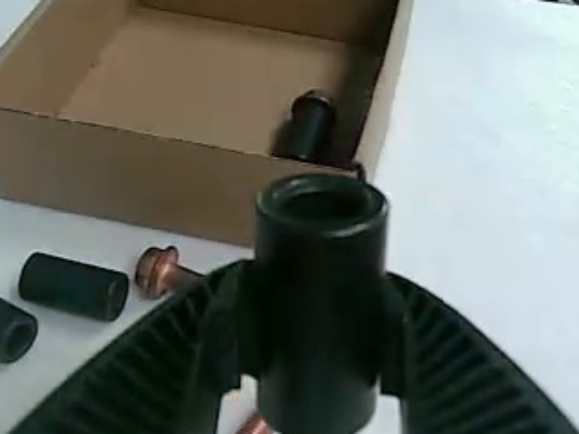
Seen from the camera, the black sleeve seen at [322, 252] lies at a depth of 119 mm.
Point [427, 8] lies at roughly 453 mm from the camera.
The estimated depth of point [199, 116] from the camera is 376 mm.
Taking depth into account, the black sleeve seen at [322, 252] and point [297, 331] are 15 mm apart.
Point [297, 331] is at a depth of 126 mm.
Of point [283, 264] and point [572, 82], the one nearer the lens is point [283, 264].
Point [531, 339] is at a depth of 296 mm.
The depth at point [205, 89] is 391 mm.
